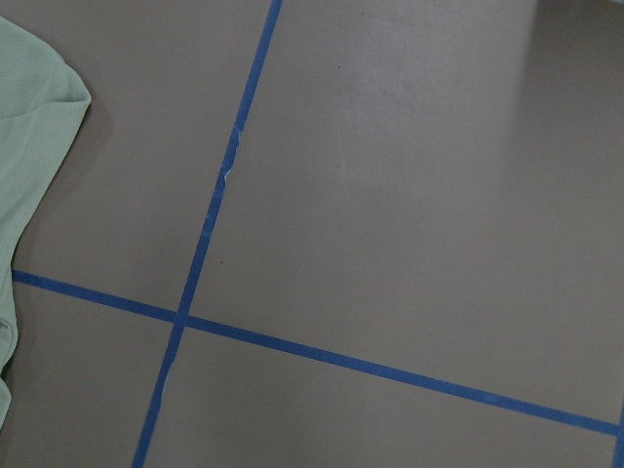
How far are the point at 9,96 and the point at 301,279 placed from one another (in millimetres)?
324

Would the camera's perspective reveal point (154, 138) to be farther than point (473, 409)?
Yes

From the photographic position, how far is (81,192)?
411mm

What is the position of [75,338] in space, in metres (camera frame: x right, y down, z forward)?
(-0.208, 0.093, 0.394)

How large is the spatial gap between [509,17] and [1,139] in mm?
496

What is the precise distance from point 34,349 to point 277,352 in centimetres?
21.2

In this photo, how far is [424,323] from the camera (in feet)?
1.316

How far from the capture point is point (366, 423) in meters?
0.390

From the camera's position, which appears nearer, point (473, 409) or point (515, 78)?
point (473, 409)

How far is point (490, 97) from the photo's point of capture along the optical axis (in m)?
0.428

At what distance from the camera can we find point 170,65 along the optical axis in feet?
1.404

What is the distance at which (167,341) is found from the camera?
0.395m

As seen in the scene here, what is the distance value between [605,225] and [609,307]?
0.245ft

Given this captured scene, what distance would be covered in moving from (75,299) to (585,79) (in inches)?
20.31

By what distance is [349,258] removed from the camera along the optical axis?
1.336 feet

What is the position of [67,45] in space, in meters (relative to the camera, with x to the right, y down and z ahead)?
(-0.234, -0.179, 0.429)

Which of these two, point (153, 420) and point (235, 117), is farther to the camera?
point (235, 117)

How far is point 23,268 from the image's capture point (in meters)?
0.402

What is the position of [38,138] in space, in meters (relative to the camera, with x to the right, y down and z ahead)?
(-0.251, -0.086, 0.411)

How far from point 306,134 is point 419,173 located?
11.1 cm

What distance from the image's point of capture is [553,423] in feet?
1.286
